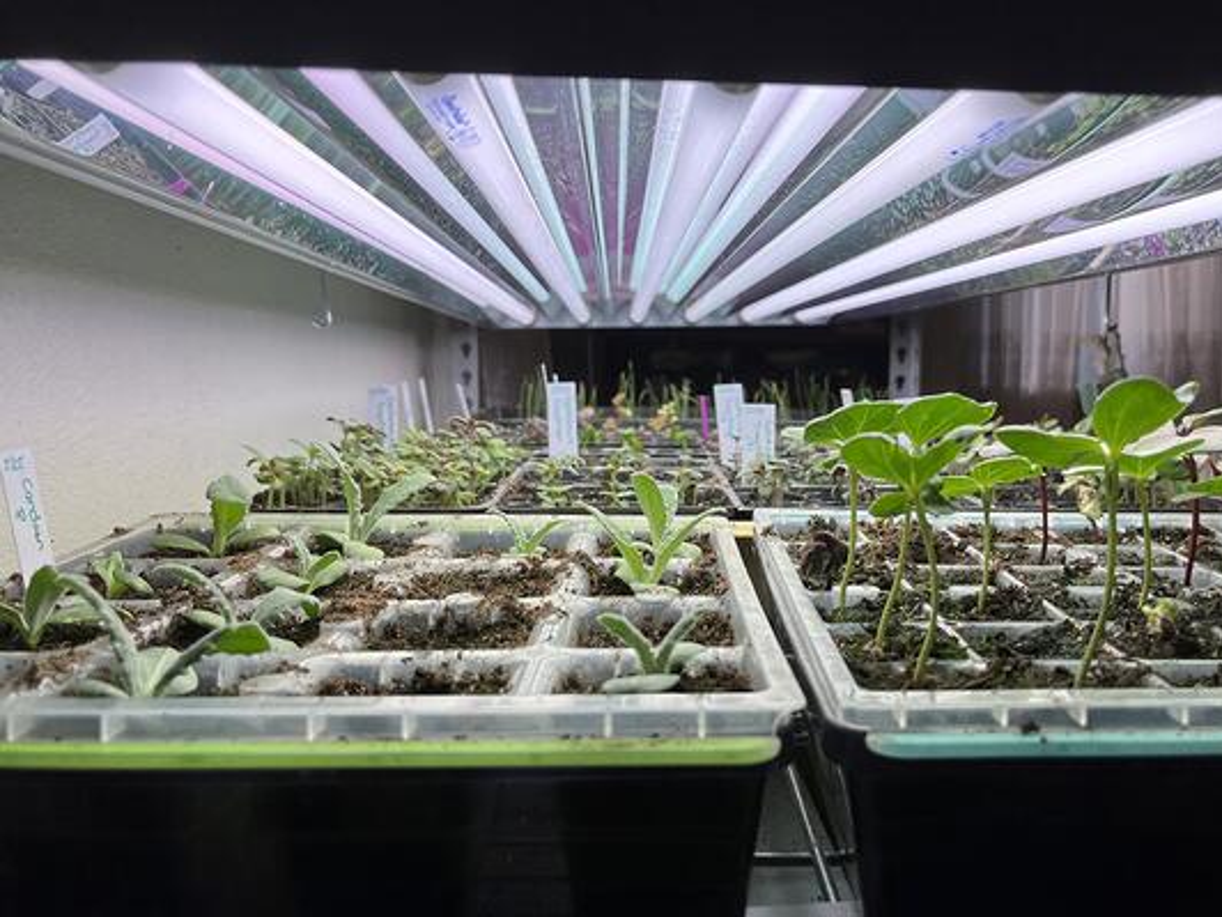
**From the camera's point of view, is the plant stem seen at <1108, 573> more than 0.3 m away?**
yes

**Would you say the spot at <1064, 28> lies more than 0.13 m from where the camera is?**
yes

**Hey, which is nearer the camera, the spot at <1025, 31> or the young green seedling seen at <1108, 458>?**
spot at <1025, 31>

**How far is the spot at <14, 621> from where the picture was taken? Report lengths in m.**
0.400

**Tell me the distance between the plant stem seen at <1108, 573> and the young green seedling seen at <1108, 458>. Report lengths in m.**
0.041

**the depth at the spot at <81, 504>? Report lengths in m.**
0.571

